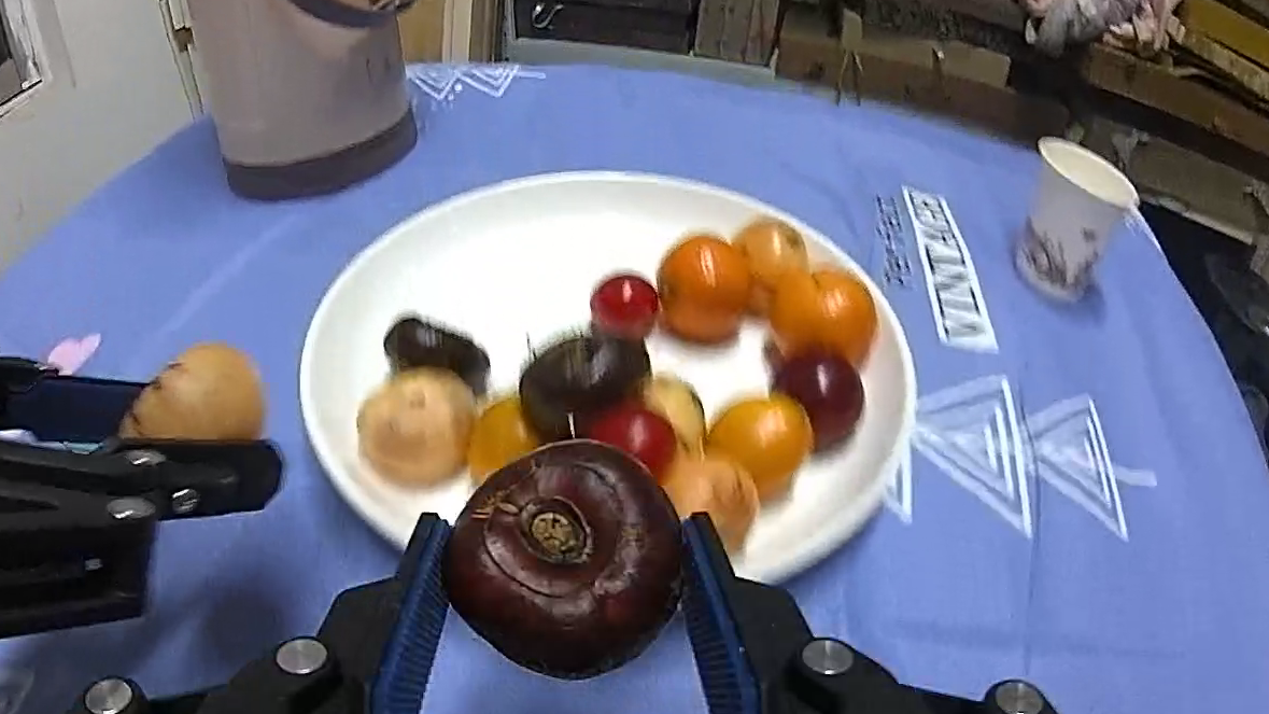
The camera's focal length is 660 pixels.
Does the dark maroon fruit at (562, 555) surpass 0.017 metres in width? yes
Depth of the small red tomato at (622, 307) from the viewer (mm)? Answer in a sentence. The distance from the camera to the small red tomato at (622, 307) is 293 millimetres.
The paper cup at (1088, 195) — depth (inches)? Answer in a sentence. The estimated depth of the paper cup at (1088, 195) from the camera is 11.1 inches.
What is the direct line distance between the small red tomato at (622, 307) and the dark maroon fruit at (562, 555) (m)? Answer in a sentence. From the small red tomato at (622, 307) to the dark maroon fruit at (562, 555) it is 0.196 metres.
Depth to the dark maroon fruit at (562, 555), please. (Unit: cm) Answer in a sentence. The z-distance from the camera to the dark maroon fruit at (562, 555) is 10.8 centimetres.
